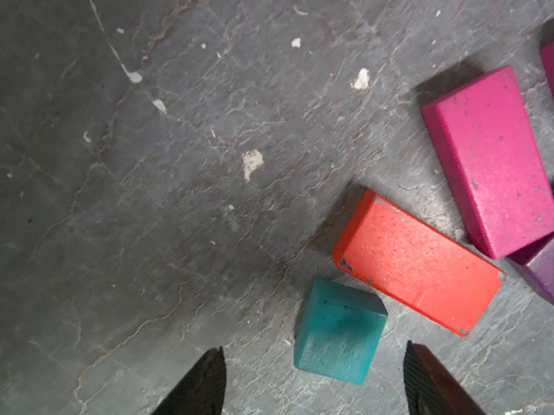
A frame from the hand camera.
Measured at the fingertips, my distance to the teal block at pixel column 339, row 331 is 0.02 metres.
